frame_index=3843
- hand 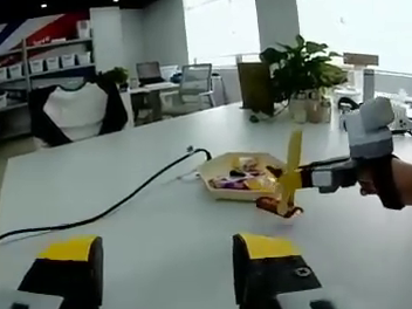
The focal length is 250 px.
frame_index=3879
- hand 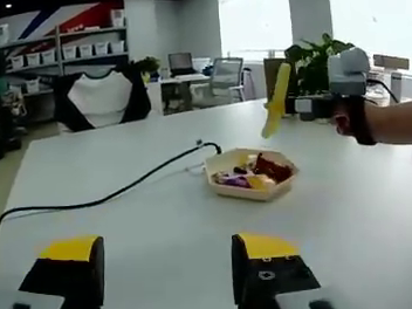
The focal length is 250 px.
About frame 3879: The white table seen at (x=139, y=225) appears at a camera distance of 1.3 ft.
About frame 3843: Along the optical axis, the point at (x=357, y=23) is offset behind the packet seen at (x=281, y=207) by 4.9 ft.
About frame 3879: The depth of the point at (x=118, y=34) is 14.2 ft.
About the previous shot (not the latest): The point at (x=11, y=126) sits 11.6 ft from the camera.
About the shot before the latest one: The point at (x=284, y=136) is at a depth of 2.8 ft.
